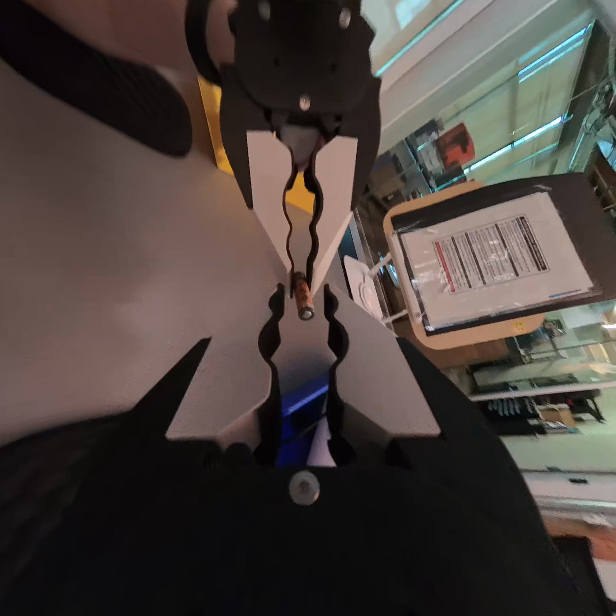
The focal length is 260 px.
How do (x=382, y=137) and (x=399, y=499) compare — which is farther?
(x=382, y=137)

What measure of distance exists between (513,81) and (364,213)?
2458 millimetres

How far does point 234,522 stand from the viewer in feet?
0.150

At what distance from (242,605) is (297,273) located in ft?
0.530

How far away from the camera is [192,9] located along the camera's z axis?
0.188m

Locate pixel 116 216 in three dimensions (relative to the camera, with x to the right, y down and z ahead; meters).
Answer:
(-0.194, -0.093, 0.262)

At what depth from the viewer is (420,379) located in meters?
0.078

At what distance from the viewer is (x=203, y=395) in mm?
73

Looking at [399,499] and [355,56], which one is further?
[355,56]

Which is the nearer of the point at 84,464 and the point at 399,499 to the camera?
the point at 399,499

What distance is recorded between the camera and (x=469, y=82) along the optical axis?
2780 millimetres

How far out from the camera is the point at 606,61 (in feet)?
9.781

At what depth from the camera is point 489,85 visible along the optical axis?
3.296 m

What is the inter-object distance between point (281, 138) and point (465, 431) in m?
0.184

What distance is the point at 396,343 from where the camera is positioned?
0.092 meters

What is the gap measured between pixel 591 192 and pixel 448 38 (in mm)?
3331

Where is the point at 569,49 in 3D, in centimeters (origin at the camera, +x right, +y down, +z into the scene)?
(310.9, -306.7, 307.1)

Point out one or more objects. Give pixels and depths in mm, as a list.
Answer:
- plastic-covered sheet (483, 260): 528 mm
- battery (302, 298): 163 mm
